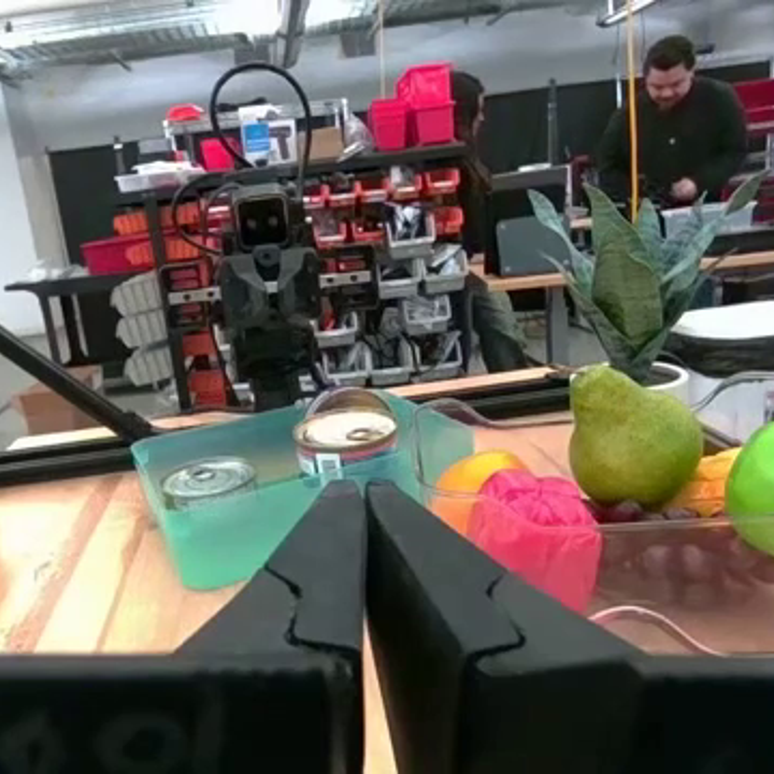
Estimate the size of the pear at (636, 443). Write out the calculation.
Actual size ≈ 7.1 cm
Opposite edges: (636, 383), (636, 502)
Apparent size = 502 - 383 = 119 px
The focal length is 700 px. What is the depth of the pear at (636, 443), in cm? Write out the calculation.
Distance from the camera = focal length × actual size / apparent size = 700 × 7.1 / 119 = 41.8 cm
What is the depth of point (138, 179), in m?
2.528
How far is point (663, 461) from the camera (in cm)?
40.6
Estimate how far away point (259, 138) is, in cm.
228.5
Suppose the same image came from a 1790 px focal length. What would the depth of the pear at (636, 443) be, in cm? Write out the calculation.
Distance from the camera = focal length × actual size / apparent size = 1790 × 7.1 / 119 = 106.8 cm
